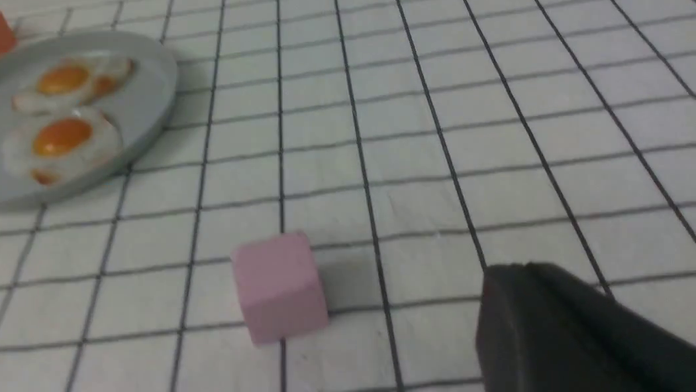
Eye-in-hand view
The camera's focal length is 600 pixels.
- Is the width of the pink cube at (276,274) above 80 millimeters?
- no
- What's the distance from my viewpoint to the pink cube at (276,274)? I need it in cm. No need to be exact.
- 25 centimeters
